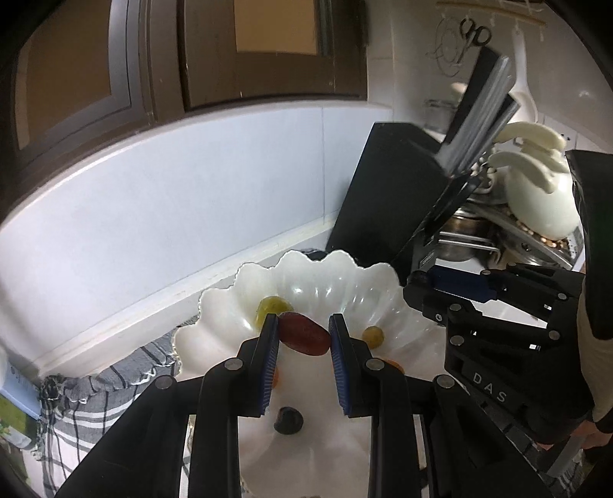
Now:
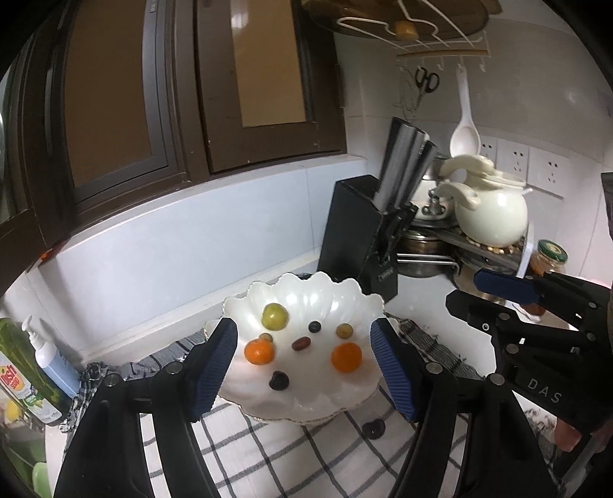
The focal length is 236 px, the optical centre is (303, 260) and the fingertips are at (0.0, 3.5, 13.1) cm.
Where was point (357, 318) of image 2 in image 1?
[390, 320]
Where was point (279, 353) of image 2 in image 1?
[286, 374]
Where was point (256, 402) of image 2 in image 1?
[256, 458]
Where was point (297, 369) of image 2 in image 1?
[313, 402]
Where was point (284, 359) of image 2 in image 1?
[293, 386]
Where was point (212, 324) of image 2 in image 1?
[187, 323]
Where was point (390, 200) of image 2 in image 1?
[457, 161]
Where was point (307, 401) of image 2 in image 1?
[329, 457]
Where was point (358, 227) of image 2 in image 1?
[406, 192]
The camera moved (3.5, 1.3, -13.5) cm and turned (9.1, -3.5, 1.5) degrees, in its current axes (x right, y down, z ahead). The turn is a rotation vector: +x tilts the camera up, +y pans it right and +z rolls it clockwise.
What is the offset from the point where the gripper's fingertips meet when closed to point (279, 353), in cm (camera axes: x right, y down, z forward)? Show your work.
Same point in image 1: (286, 374)
Lens distortion: small
Corrected for the turn = (286, 374) rotated by (-9.1, 3.5, -1.5) degrees = (303, 424)
Disparity in y = 424 - 353 = 71 px
Pixels from centre = 424 - 260 = 164 px
Depth = (focal length * move down - pixels from centre * move ahead) / disparity = (236 * 1.3 - 164 * (-13.5)) / 71 = (306.8 - (-2214)) / 71 = 2520.8 / 71 = 35.5 cm
Right of the camera ~ -3.9 cm
Down from the camera ~ 14.7 cm
Offset = (right, down, depth) - fingertips = (-3.9, 14.7, 35.5) - (0.0, 3.5, 13.1) = (-3.9, 11.2, 22.4) cm
Between the fingers? no
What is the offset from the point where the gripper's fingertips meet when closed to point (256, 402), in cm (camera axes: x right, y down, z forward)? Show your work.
Same point in image 1: (256, 458)
Lens distortion: too large to triangulate
Estimated depth ~ 26.7 cm
Right of the camera ~ -6.3 cm
Down from the camera ~ 18.7 cm
Offset = (right, down, depth) - fingertips = (-6.3, 18.7, 26.7) - (0.0, 3.5, 13.1) = (-6.3, 15.2, 13.6) cm
Between the fingers? no
